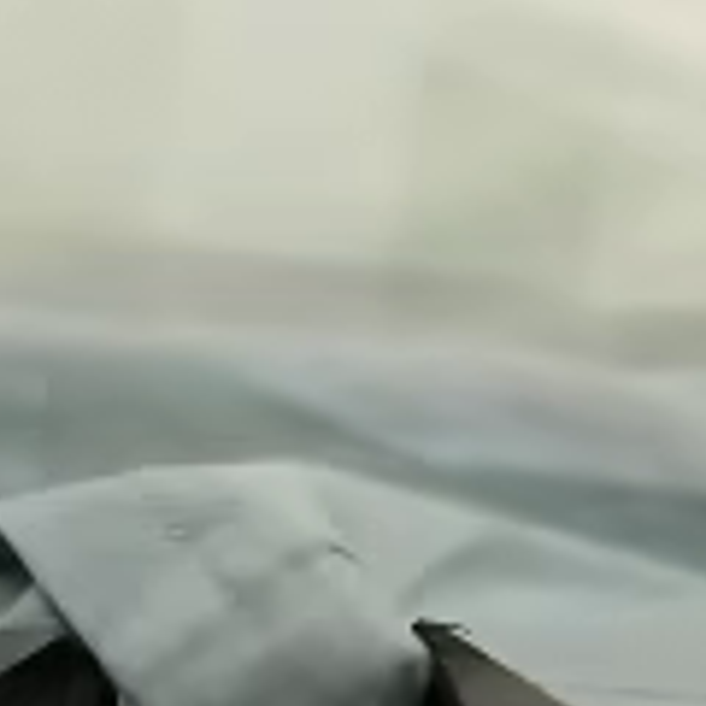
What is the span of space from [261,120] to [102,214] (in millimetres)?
29

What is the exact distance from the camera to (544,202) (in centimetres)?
23.7

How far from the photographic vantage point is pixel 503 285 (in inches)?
9.17

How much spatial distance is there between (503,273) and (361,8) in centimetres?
4.8

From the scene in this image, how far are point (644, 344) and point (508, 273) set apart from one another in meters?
0.031

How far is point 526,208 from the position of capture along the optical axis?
0.773 ft

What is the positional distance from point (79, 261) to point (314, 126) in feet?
0.142

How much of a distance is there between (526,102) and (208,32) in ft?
0.189

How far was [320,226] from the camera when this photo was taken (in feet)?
0.706

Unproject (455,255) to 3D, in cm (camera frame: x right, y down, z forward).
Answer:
(1.6, -1.5, 22.8)

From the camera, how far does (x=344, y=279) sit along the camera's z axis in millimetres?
217

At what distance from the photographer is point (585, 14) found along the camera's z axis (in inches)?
9.54

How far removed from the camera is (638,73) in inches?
9.78

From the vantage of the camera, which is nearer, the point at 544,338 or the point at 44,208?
the point at 44,208

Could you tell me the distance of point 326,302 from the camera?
8.49 inches

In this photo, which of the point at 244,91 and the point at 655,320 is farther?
the point at 655,320

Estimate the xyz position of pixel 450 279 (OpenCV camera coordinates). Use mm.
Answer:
(15, -12, 228)

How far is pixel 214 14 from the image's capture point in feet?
0.677

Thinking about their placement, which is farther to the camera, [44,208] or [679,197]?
[679,197]

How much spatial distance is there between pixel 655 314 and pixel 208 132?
3.52 inches

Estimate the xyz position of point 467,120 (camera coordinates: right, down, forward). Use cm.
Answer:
(1.8, -3.7, 23.0)
